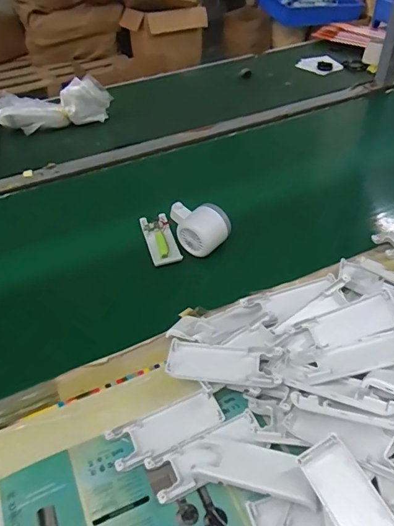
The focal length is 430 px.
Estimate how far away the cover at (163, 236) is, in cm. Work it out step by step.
Endpoints: (158, 214), (174, 263)
Real size: about 7.4 cm
Size in pixels = sqrt((174 - 158)^2 + (263 - 214)^2) = 52 px
Depth = focal length * real size / size in pixels = 430 * 7.4 / 52 = 61.2 cm
